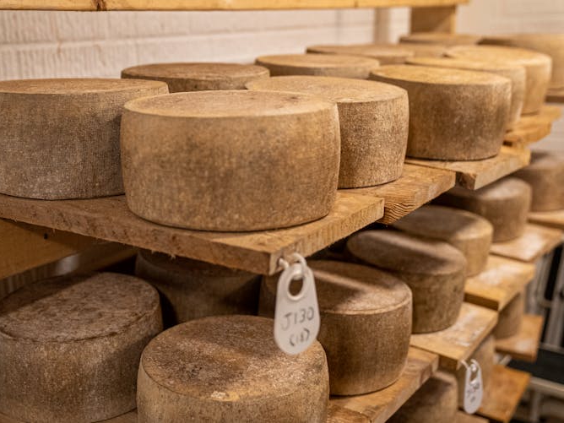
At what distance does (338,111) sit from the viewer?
4.18 ft

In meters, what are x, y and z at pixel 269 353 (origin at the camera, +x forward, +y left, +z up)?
(1.26, 0.02, -0.27)

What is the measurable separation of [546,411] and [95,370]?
2420 millimetres

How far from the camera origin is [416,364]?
1.60 meters

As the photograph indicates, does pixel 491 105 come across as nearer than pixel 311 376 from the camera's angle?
No

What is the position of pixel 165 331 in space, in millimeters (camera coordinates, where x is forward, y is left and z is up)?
(1336, 232, -238)

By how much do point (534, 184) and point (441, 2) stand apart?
0.87m

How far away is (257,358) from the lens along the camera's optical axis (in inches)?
49.0

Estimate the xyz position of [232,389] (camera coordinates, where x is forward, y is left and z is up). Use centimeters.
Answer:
(113, 8, -30)

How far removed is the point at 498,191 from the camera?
237 cm

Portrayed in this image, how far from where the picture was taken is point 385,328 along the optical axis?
1.45 metres

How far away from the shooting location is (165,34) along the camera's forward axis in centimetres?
218

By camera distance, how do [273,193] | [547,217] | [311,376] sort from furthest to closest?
[547,217] > [311,376] > [273,193]

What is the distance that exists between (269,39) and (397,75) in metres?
1.16

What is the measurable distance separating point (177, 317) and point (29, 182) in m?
0.54

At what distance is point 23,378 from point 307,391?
0.53 metres

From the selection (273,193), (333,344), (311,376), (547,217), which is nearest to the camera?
(273,193)

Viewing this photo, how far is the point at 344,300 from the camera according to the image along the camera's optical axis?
1.48m

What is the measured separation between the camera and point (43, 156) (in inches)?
45.2

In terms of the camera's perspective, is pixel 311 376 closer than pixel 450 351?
Yes

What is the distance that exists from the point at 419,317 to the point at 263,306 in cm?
46

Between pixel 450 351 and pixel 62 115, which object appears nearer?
pixel 62 115

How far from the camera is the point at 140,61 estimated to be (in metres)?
2.10
